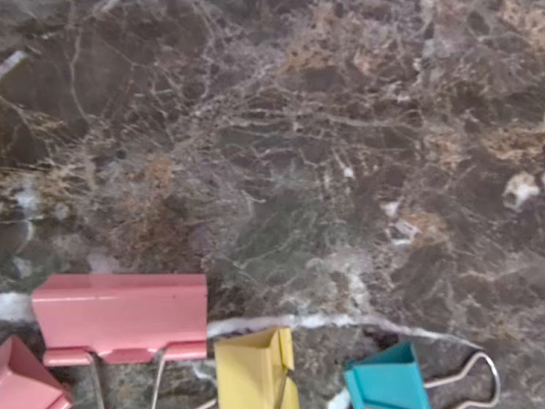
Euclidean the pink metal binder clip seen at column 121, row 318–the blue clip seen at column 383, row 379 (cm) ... 8.8
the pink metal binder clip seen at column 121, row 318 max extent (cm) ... 5.1
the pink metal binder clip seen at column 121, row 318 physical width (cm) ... 2.8
